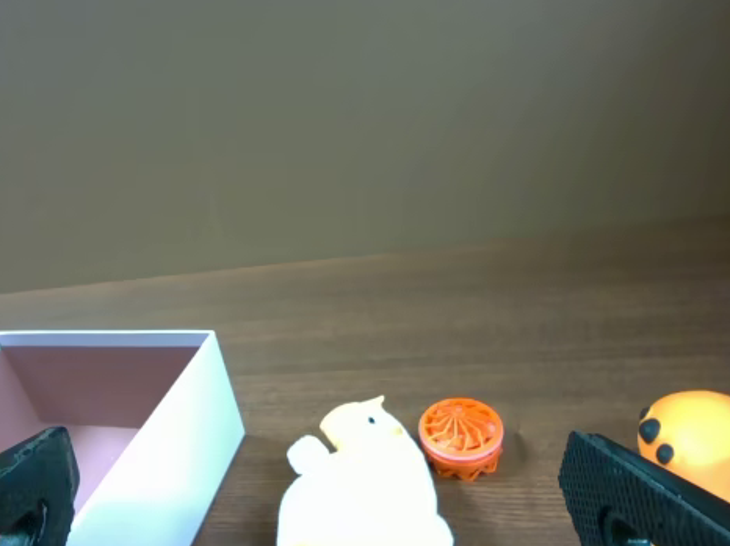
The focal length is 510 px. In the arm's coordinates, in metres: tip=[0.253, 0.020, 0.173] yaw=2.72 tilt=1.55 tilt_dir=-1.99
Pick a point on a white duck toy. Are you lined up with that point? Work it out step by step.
White duck toy: pixel (361, 481)
Going straight down, the gripper lands: below the picture
Gap right in the picture ≈ -0.006 m
Gap up in the picture ≈ 0.109 m
Picture right, in the arm's axes = (cos(yaw), sin(yaw)) = (cos(2.72), sin(2.72)) = (-0.912, 0.409)
Picture up, in the arm's axes = (-sin(yaw), cos(yaw)) = (-0.409, -0.912)
Move = gap right × picture right + gap up × picture up = -0.006 × (-0.912, 0.409) + 0.109 × (-0.409, -0.912) = (-0.039, -0.102) m
Target = tip + move = (0.253, 0.020) + (-0.039, -0.102) = (0.214, -0.082) m
Distance to move = √((-0.039)² + (-0.102)²) = 0.109 m
Lined up (within 0.02 m)? 0.109 ≥ 0.02, so no
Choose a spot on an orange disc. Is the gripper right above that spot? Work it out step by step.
Orange disc: pixel (464, 434)
Going straight down, the gripper lands: below the picture
Gap right in the picture ≈ 0.057 m
Gap up in the picture ≈ 0.171 m
Picture right, in the arm's axes = (cos(yaw), sin(yaw)) = (cos(2.72), sin(2.72)) = (-0.912, 0.409)
Picture up, in the arm's axes = (-sin(yaw), cos(yaw)) = (-0.409, -0.912)
Move = gap right × picture right + gap up × picture up = 0.057 × (-0.912, 0.409) + 0.171 × (-0.409, -0.912) = (-0.122, -0.133) m
Target = tip + move = (0.253, 0.020) + (-0.122, -0.133) = (0.131, -0.113) m
Distance to move = √((-0.122)² + (-0.133)²) = 0.180 m
Lined up (within 0.02 m)? 0.180 ≥ 0.02, so no
